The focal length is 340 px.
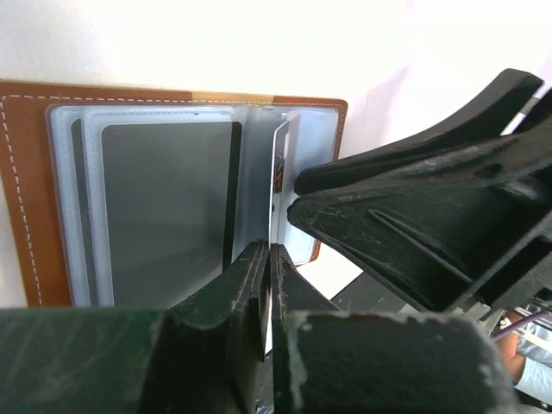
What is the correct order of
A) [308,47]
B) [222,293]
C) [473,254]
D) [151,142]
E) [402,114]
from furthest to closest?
[402,114] > [308,47] > [473,254] > [151,142] > [222,293]

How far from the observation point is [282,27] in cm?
14.2

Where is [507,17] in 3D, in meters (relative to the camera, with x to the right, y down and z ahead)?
(0.222, -0.188, 0.325)

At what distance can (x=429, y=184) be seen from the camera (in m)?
0.128

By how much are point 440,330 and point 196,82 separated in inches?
4.68

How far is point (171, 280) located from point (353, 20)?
15.5cm

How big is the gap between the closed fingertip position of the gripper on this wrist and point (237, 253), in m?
0.025

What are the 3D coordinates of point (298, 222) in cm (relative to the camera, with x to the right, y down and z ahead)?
(0.9, 0.5, 15.6)

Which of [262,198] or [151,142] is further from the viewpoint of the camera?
[262,198]

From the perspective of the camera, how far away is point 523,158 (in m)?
0.115

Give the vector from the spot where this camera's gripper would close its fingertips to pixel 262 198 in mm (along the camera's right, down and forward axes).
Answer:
(-3, -22, 8)

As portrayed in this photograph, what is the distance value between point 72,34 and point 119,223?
0.197ft

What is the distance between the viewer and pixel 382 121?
0.232 m

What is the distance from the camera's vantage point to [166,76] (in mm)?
116

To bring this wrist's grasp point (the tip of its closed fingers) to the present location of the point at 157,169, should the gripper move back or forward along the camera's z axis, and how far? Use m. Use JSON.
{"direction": "back", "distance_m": 0.029}

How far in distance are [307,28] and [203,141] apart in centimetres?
7.3

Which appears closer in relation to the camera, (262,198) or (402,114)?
(262,198)

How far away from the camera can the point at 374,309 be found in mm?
365

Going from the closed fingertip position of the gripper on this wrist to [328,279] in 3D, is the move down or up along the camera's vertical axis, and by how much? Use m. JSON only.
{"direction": "down", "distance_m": 0.037}

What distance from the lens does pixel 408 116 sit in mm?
257

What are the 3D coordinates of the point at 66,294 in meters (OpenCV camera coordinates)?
(-0.076, 0.030, 0.120)

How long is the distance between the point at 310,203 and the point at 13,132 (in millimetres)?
107

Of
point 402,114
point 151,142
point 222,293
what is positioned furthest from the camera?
point 402,114

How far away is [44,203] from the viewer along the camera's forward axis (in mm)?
103

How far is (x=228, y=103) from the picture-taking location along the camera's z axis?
0.449 feet
